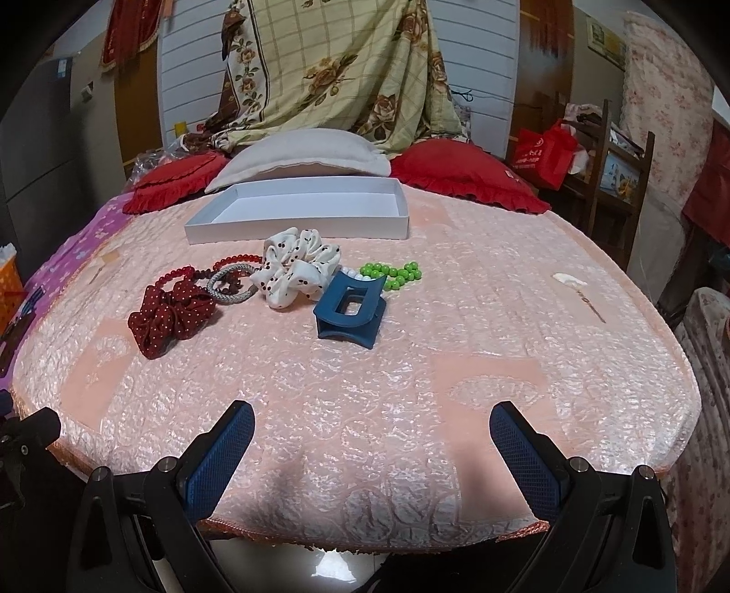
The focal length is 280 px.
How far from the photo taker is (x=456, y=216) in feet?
1.451

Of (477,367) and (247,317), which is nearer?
(477,367)

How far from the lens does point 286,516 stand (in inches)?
5.12

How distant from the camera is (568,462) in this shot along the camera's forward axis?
0.060 metres

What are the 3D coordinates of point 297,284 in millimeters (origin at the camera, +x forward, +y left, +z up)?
(237, 61, 34)

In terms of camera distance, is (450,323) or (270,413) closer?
(270,413)

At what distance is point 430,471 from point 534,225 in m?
0.514

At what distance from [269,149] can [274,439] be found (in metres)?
0.619

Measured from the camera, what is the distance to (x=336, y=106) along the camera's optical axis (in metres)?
0.787

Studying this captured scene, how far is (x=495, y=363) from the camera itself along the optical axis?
216 mm

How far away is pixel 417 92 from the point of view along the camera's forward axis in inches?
31.97

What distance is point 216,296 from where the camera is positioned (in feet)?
0.832

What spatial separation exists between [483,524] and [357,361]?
14.9cm

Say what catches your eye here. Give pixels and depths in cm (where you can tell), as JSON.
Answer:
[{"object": "white dotted scrunchie", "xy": [297, 269], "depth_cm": 23.4}, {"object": "wooden chair", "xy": [616, 169]}, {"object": "white pillow", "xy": [301, 153], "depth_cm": 51.4}, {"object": "dark red dotted scrunchie", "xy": [171, 315], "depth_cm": 21.0}, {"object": "silver bangle", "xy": [231, 288]}, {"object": "empty white box", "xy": [297, 212]}]

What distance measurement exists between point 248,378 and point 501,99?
150.5cm

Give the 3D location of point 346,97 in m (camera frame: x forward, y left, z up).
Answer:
(0.770, 0.076, 0.817)

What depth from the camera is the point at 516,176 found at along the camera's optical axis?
1.718ft

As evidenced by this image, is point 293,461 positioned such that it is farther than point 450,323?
No
